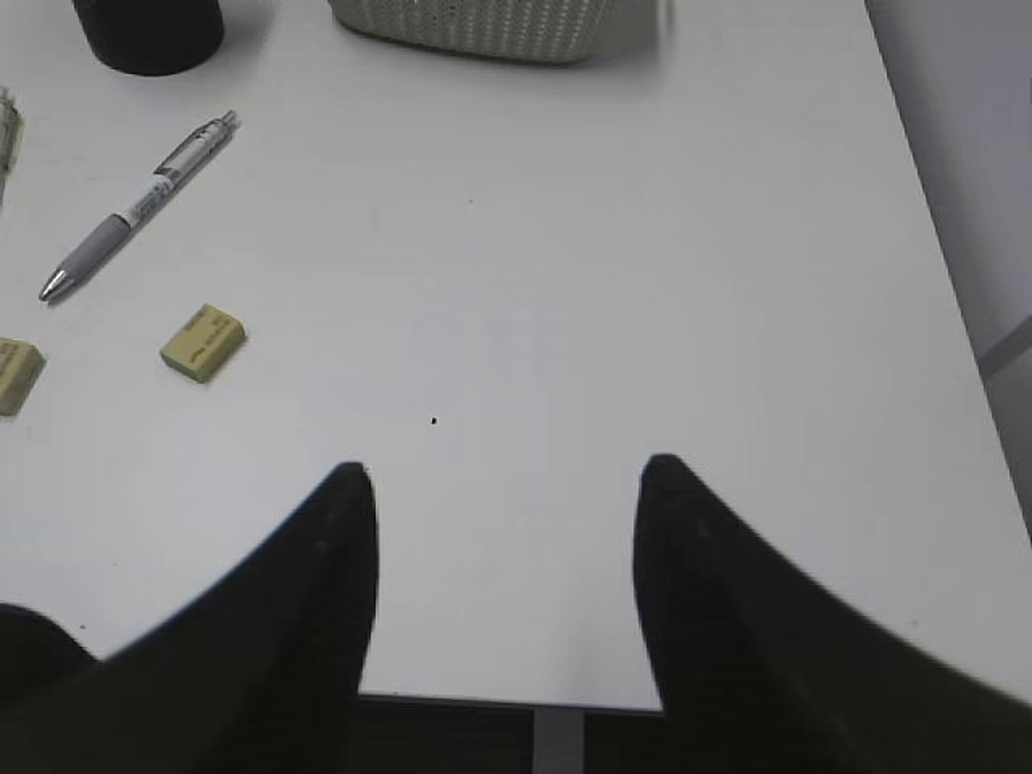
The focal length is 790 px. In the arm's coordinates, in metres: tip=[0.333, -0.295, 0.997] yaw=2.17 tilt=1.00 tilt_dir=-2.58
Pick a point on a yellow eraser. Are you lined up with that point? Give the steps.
Yellow eraser: at (213, 334)
Spot straight below the gripper: (473, 729)
Error right in the picture ≈ -0.118 m
Error up in the picture ≈ 0.159 m
Picture right, in the arm's axes = (cos(yaw), sin(yaw)) = (cos(2.17), sin(2.17)) = (-0.564, 0.826)
Picture up, in the arm's axes = (-sin(yaw), cos(yaw)) = (-0.826, -0.564)
Move = error right × picture right + error up × picture up = -0.118 × (-0.564, 0.826) + 0.159 × (-0.826, -0.564) = (-0.065, -0.187) m
Target = tip + move = (0.333, -0.295) + (-0.065, -0.187) = (0.268, -0.482) m
Distance to move = √((-0.065)² + (-0.187)²) = 0.198 m
Lined up (within 0.02 m)? 0.198 ≥ 0.02, so no
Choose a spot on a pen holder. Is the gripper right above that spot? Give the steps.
Pen holder: at (137, 36)
Spot straight below the gripper: (473, 729)
Error right in the picture ≈ -0.184 m
Error up in the picture ≈ 0.337 m
Picture right, in the arm's axes = (cos(yaw), sin(yaw)) = (cos(2.17), sin(2.17)) = (-0.564, 0.826)
Picture up, in the arm's axes = (-sin(yaw), cos(yaw)) = (-0.826, -0.564)
Move = error right × picture right + error up × picture up = -0.184 × (-0.564, 0.826) + 0.337 × (-0.826, -0.564) = (-0.175, -0.342) m
Target = tip + move = (0.333, -0.295) + (-0.175, -0.342) = (0.158, -0.637) m
Distance to move = √((-0.175)² + (-0.342)²) = 0.384 m
Lined up (within 0.02 m)? 0.384 ≥ 0.02, so no
